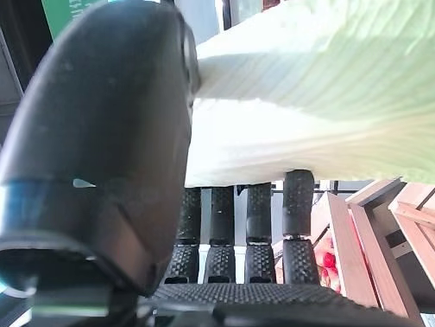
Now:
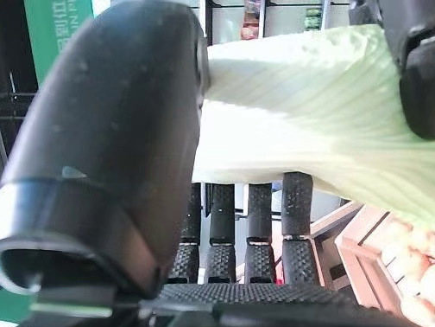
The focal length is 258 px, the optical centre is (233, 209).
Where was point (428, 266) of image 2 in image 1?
out of view
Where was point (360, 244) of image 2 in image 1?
[419, 208]
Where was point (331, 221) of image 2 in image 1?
[382, 185]
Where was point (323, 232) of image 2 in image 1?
[373, 198]
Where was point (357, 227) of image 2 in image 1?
[414, 189]
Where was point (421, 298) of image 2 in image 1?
out of view
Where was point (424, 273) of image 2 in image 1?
out of view
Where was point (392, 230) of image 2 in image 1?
out of view
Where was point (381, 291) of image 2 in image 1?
out of view
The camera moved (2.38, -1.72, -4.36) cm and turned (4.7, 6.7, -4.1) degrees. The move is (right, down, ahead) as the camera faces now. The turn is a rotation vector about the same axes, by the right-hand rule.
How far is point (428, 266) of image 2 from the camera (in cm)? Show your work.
Same point in image 1: out of view, so can't triangulate
Depth by eye ~ 56.5 cm
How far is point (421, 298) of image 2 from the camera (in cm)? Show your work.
Same point in image 1: out of view, so can't triangulate
Depth by eye ~ 54.5 cm
